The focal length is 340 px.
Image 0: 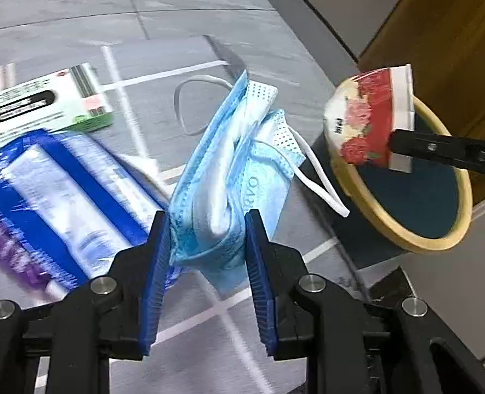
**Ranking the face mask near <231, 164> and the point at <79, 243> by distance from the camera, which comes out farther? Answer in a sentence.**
As for the face mask near <231, 164> and the point at <79, 243>, the farther away is the point at <79, 243>.

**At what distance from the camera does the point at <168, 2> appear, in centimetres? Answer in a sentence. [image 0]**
The point at <168, 2> is at a depth of 77.7 cm.

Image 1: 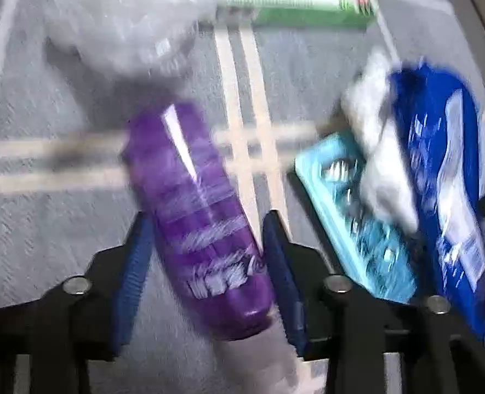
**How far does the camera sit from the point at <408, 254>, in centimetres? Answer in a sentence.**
Looking through the camera, the point at <408, 254> is about 16.0 cm away.

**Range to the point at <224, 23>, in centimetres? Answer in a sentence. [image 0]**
The distance from the camera to the point at <224, 23> comes out to 81.0 cm.

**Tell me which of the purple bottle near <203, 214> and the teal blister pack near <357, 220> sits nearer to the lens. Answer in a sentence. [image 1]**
Looking at the purple bottle near <203, 214> and the teal blister pack near <357, 220>, what sits nearer the lens is the purple bottle.

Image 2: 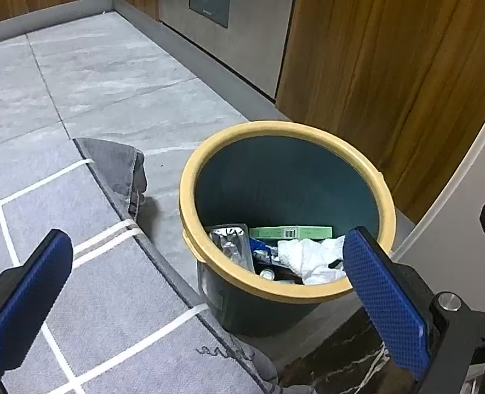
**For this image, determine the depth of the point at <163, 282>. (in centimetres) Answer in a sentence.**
The point at <163, 282> has a depth from the camera of 32.7 cm.

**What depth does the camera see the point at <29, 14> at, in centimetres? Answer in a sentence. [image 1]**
The camera depth at the point at <29, 14> is 12.3 cm.

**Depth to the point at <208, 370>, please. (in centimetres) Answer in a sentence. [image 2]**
The range from the camera to the point at <208, 370> is 27.6 cm.

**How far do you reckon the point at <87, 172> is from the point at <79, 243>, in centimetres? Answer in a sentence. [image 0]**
A string stretched from the point at <87, 172> to the point at <79, 243> would measure 5.4 cm.

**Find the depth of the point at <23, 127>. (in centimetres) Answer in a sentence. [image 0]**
The depth of the point at <23, 127> is 25.0 cm.

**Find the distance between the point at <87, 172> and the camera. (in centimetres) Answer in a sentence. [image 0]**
From where the picture was taken, the point at <87, 172> is about 23.0 cm away.

